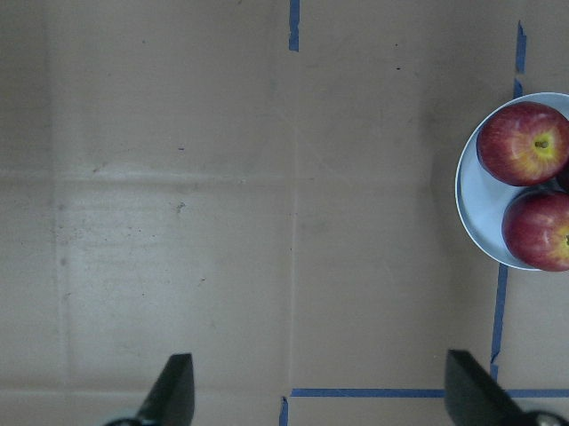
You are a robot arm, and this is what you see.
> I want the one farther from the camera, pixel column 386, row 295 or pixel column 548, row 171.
pixel column 386, row 295
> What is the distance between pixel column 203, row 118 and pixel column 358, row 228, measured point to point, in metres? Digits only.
0.200
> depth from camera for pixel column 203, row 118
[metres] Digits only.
0.424
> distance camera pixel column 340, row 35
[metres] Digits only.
0.418
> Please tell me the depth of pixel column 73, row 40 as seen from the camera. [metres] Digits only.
0.412
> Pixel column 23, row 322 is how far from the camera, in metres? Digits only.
0.445
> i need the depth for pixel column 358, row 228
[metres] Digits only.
0.441
